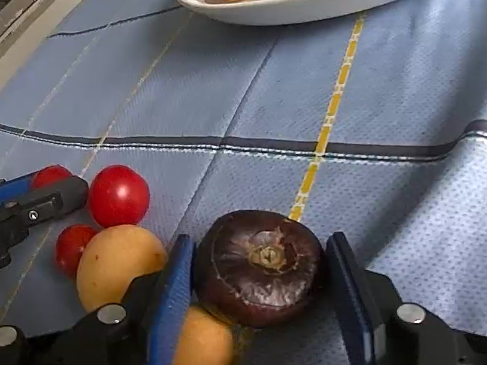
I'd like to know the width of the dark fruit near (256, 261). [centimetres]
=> I'd estimate 4 centimeters.
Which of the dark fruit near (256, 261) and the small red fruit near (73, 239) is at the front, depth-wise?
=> I'd say the dark fruit.
